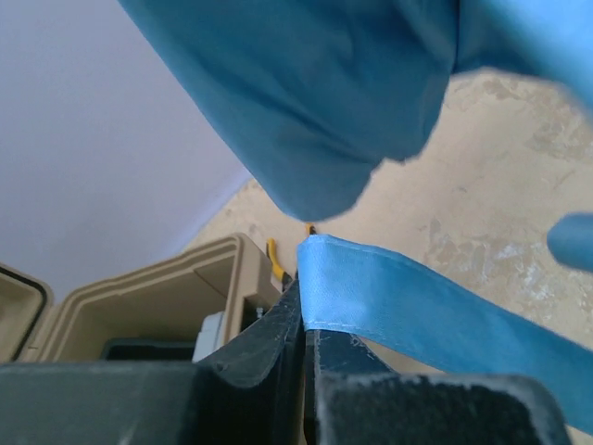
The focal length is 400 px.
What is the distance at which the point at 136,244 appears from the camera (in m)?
0.690

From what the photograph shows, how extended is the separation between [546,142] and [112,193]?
622mm

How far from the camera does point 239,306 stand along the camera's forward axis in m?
0.303

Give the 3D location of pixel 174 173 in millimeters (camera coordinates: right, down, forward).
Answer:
(-204, -82, 692)

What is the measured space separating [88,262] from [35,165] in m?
0.165

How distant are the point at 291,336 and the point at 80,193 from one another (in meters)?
0.620

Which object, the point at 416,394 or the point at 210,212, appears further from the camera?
the point at 210,212

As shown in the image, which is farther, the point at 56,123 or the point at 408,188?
the point at 56,123

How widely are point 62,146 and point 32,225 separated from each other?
12.1cm

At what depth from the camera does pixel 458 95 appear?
59.5 centimetres

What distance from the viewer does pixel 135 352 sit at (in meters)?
0.423

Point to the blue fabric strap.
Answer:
(413, 315)

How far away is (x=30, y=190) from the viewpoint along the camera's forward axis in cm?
58.5

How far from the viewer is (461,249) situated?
1.418 ft

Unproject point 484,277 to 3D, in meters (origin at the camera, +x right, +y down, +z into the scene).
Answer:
(0.196, 0.058, 0.399)

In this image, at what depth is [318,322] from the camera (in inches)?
4.07

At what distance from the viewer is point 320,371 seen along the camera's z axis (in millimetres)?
73

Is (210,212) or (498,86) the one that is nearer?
(498,86)
